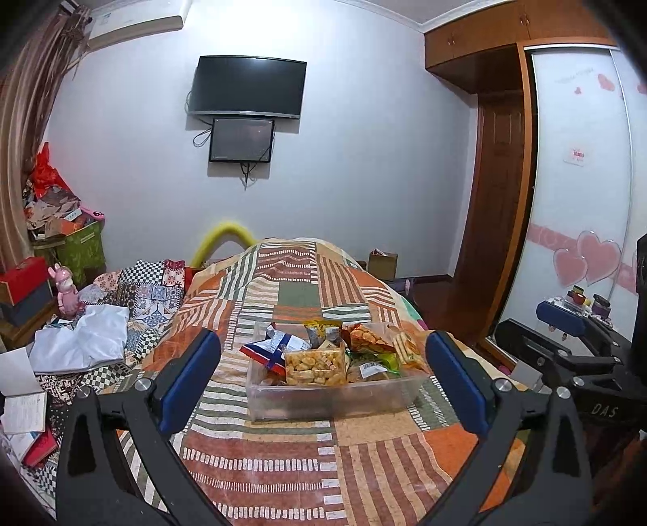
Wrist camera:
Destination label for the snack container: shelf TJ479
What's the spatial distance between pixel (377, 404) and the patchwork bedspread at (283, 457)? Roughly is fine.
0.15 m

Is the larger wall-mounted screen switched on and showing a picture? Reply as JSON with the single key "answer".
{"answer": "no"}

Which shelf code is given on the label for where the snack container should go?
The snack container should go to shelf TJ479.

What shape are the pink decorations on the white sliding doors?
Heart-shaped

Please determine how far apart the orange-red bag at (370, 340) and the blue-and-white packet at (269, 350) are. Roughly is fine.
0.15 m

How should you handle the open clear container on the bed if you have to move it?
Lift it slowly and keep it level so the snack packets inside don't spill out.

